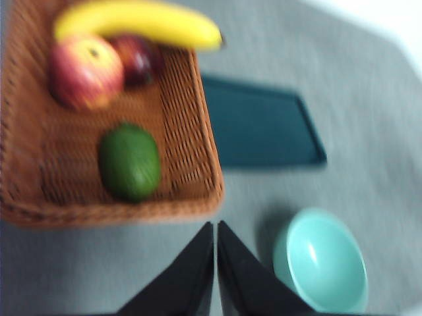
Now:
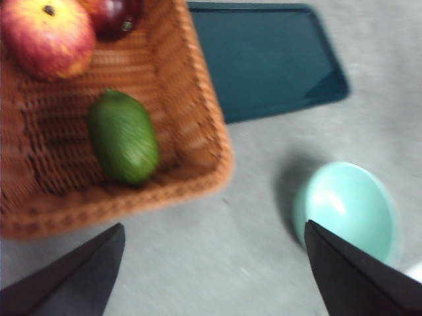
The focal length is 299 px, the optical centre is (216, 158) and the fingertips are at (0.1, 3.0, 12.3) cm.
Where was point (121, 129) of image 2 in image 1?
[134, 150]
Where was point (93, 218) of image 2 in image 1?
[93, 220]
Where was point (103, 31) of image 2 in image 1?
[130, 79]
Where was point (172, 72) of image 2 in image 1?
[179, 117]
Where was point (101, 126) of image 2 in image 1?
[117, 146]
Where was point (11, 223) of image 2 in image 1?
[19, 208]
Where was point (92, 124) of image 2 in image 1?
[108, 145]
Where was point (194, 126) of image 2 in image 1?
[192, 159]
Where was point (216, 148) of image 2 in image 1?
[210, 178]
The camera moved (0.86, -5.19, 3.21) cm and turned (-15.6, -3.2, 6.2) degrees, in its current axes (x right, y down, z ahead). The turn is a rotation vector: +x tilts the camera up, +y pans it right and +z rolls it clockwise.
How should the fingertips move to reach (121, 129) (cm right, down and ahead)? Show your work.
In image 1: (134, 150)
Lens distortion: small
Without the rotation = (134, 150) rotated by (15.6, 3.2, -6.2) degrees = (144, 75)
Parallax in y = 75 − 129 = -54 px
Pixels from centre = 75 − 158 = -83 px
Depth = (focal length × move down − pixels from centre × move ahead) ÷ parallax = (299 × (-5.19) − (-83) × 3.21) ÷ (-54) = (-1551.81 − (-266.43)) ÷ (-54) = -1285.38 ÷ (-54) = 23.8 cm
Right of the camera = (x − centre x) × depth ÷ focal length = (121 − 216) × 23.8 ÷ 299 = -7.6 cm
Down from the camera = (y − centre y) × depth ÷ focal length = (129 − 158) × 23.8 ÷ 299 = -2.3 cm
Offset = (right, down, depth) − fingertips = (-7.6, -2.3, 23.8) − (0.1, 3.0, 12.3) = (-7.7, -5.3, 11.5) cm
Between the fingers? no
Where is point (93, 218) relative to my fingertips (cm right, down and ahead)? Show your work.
In image 1: (93, 220)
Lens distortion: small
Without the rotation = (93, 220) rotated by (15.6, 3.2, -6.2) degrees = (118, 149)
Parallax in y = 149 − 218 = -69 px
Pixels from centre = 149 − 158 = -9 px
Depth = (focal length × move down − pixels from centre × move ahead) ÷ parallax = (299 × (-5.19) − (-9) × 3.21) ÷ (-69) = (-1551.81 − (-28.89)) ÷ (-69) = -1522.92 ÷ (-69) = 22.1 cm
Right of the camera ≈ -8.9 cm
Down from the camera ≈ 4.4 cm
Offset = (right, down, depth) − fingertips = (-8.9, 4.4, 22.1) − (0.1, 3.0, 12.3) = (-9.0, 1.4, 9.8) cm
Between the fingers? no
